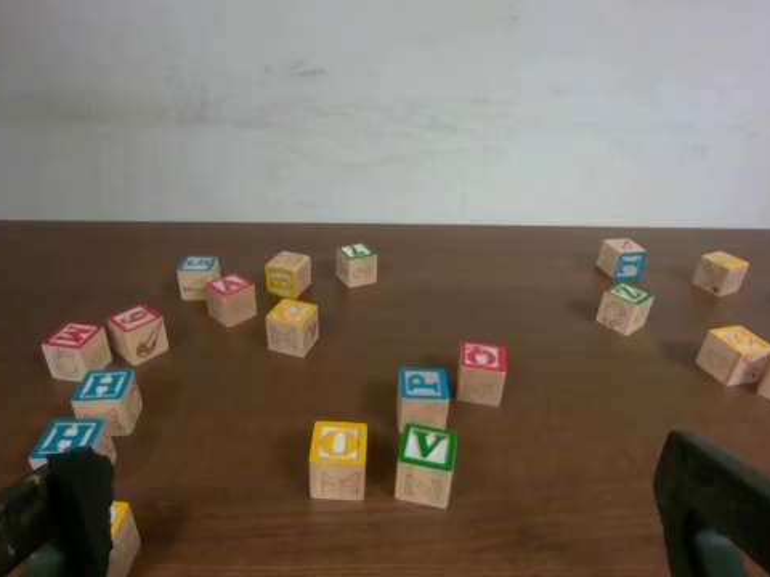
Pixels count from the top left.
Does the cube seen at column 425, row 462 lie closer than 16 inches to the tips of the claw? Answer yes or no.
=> yes
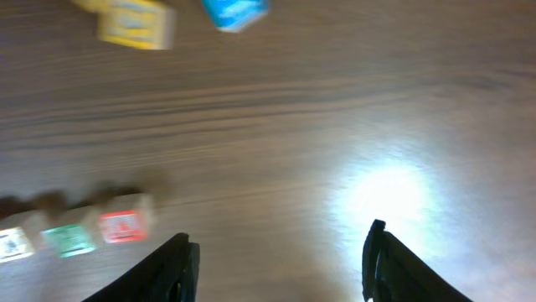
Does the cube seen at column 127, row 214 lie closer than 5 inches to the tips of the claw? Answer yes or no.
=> no
